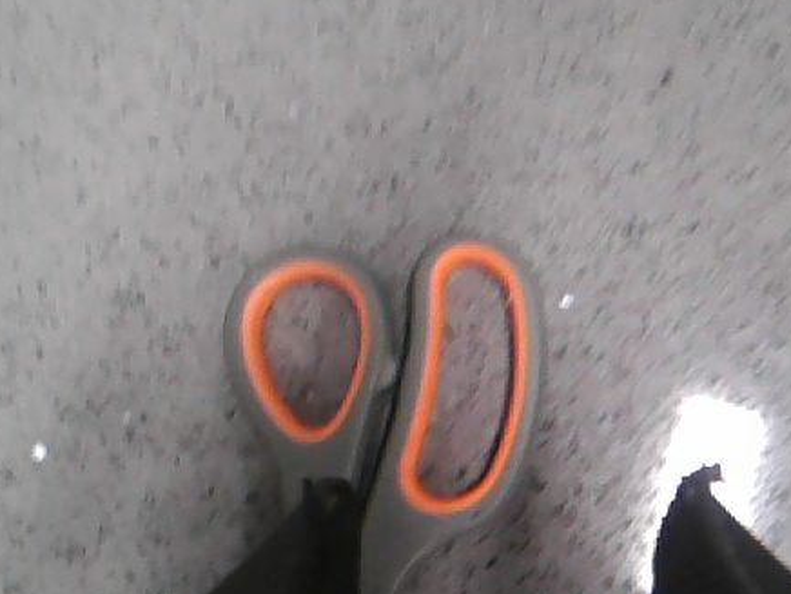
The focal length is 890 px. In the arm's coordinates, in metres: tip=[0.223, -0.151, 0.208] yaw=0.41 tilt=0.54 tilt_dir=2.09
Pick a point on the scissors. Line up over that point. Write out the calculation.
Scissors: pixel (371, 445)
Spot straight below the gripper: (521, 503)
Error right in the image ≈ -0.036 m
Error up in the image ≈ 0.012 m
Image right, in the arm's axes = (cos(yaw), sin(yaw)) = (cos(0.41), sin(0.41)) = (0.917, 0.399)
Image up, in the arm's axes = (-sin(yaw), cos(yaw)) = (-0.399, 0.917)
Move = error right × image right + error up × image up = -0.036 × (0.917, 0.399) + 0.012 × (-0.399, 0.917) = (-0.038, -0.003) m
Target = tip + move = (0.223, -0.151) + (-0.038, -0.003) = (0.185, -0.154) m
Length of the move = √((-0.038)² + (-0.003)²) = 0.038 m
Lined up before the move (within 0.02 m)? 0.038 ≥ 0.02, so no
